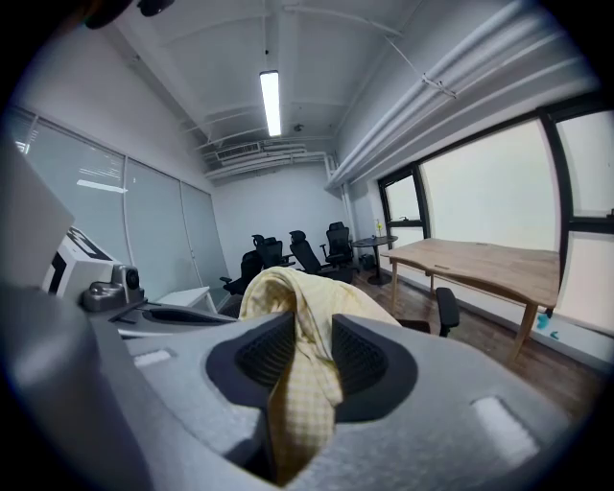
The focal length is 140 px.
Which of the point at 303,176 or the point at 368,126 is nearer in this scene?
the point at 368,126

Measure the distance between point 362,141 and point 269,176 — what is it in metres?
2.64

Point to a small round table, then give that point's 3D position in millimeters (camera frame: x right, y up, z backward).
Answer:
[373, 244], at (1128, -16, -2363)

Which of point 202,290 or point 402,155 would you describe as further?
point 402,155

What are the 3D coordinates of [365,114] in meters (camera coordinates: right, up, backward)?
(1.044, 2.355, -2.032)

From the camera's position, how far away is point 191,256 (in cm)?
223.2

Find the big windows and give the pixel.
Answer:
(489, 182)

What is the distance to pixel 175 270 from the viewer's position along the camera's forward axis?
1752 mm

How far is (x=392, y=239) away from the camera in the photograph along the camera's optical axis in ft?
7.73

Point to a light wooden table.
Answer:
(480, 261)

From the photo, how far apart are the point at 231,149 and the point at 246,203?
138.2cm

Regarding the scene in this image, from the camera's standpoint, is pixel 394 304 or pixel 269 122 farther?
pixel 269 122

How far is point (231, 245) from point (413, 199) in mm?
4162

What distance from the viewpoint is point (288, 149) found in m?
3.28

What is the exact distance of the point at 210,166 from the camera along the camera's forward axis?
3.29 metres

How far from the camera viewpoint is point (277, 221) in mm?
3705

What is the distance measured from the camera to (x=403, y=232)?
257.1 cm

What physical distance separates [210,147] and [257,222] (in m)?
2.32

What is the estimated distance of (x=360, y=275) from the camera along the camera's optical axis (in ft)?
10.38

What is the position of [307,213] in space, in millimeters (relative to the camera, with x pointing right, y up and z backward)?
(-12, 794, -3803)
